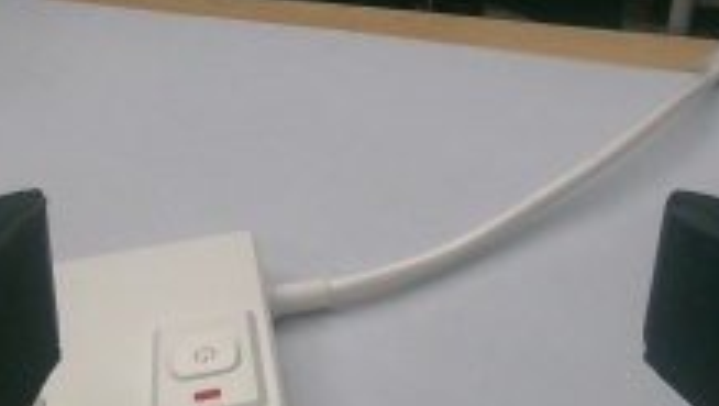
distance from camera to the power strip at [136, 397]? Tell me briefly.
Roughly 18.1 cm.
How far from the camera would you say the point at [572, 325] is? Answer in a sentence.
I'd say 23.4 cm.
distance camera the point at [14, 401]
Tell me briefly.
Approximately 7.8 cm.
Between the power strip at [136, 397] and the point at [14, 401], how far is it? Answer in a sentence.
The distance is about 10.8 cm.
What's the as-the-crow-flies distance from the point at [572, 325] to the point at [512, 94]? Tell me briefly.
Roughly 16.9 cm.
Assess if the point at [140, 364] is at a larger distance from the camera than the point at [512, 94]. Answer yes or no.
No
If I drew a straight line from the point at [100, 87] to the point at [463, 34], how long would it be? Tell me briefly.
Roughly 23.8 cm in a straight line.
